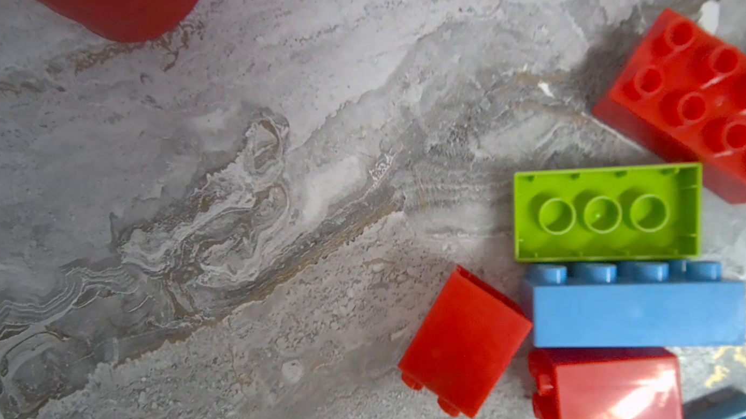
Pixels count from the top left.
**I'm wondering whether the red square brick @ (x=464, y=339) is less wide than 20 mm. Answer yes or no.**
no

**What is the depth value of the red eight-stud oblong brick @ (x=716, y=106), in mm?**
121 mm

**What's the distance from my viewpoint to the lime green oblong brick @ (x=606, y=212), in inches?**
5.3 in

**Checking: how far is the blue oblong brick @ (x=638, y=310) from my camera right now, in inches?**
4.6 in

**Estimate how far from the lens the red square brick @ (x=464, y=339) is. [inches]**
4.9 in

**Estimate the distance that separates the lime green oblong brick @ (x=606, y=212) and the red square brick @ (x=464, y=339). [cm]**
7.0 cm

